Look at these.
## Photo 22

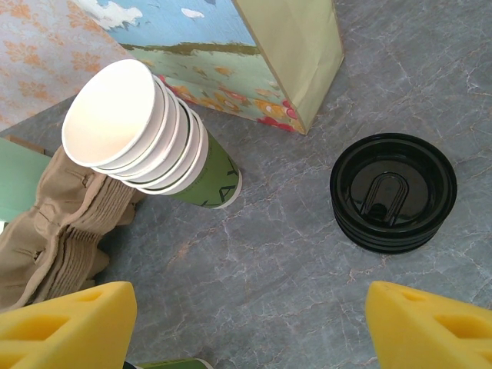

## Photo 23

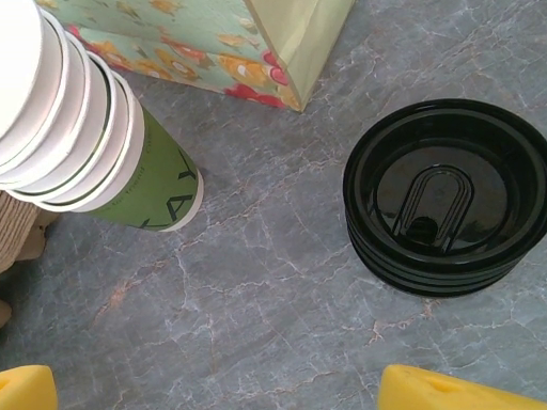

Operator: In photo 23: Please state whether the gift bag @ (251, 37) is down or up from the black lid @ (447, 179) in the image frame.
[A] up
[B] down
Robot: [A] up
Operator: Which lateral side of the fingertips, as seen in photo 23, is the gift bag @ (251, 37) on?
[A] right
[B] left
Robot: [A] right
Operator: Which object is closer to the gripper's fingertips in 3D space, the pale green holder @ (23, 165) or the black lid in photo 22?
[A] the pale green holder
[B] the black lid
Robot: [B] the black lid
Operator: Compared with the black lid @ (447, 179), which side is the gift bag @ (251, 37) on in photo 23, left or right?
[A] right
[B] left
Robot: [B] left
